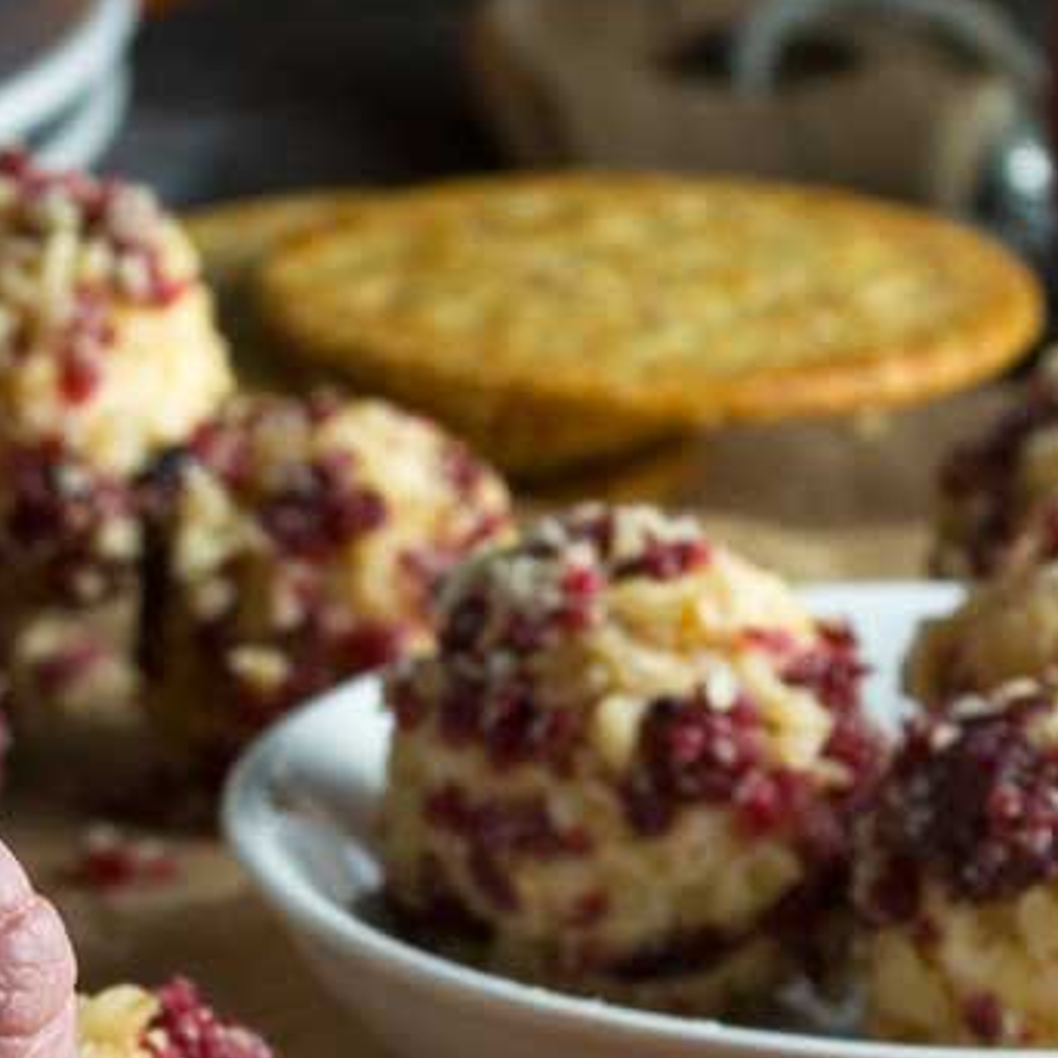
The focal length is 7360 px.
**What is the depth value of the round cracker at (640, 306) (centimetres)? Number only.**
71.0

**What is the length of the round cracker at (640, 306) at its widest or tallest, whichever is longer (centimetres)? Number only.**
7.5

